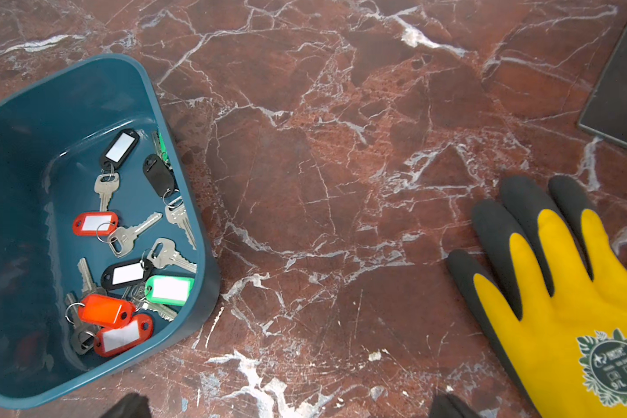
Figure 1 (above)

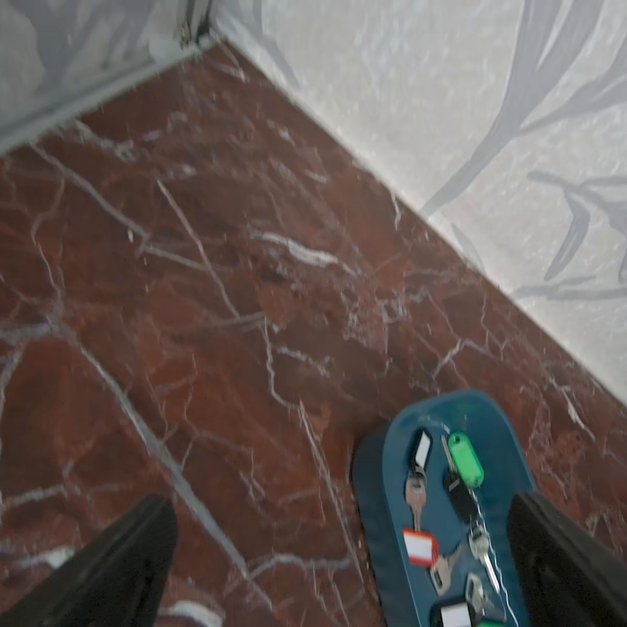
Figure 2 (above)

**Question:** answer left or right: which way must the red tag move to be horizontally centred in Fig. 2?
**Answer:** left

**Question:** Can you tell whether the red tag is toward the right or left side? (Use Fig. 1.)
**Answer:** left

